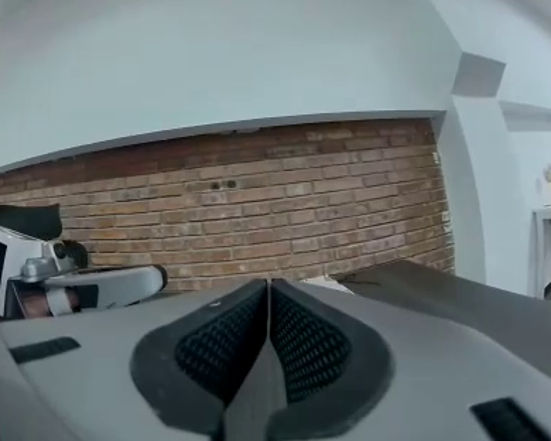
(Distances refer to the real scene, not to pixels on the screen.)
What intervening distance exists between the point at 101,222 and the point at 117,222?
0.104 metres

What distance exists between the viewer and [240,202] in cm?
89.3

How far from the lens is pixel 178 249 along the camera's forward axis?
0.891 metres

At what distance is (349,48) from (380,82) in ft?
0.717

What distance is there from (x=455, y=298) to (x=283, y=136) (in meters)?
0.860

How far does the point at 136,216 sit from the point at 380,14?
1627 millimetres

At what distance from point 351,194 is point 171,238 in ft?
2.653

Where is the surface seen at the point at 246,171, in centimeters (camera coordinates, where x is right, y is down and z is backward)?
(-12.5, -20.6, -88.8)

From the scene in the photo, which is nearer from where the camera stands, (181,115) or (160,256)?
(181,115)

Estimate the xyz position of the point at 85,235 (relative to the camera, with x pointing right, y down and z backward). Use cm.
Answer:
(-93.7, 12.0, -86.9)

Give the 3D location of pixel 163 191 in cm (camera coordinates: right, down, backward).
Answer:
(-49.9, -11.4, -87.7)

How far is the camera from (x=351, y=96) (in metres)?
0.757

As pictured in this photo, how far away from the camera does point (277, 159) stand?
2.922 ft

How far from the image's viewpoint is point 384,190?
91.8 cm

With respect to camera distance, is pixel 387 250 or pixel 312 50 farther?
pixel 387 250

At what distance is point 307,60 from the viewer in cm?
73.8

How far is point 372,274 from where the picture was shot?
83.5 centimetres

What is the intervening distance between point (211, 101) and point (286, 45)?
0.423 m

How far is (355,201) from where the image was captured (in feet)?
2.999

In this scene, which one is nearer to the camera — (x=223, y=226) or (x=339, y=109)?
(x=339, y=109)

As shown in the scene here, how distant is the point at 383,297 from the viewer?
638 mm
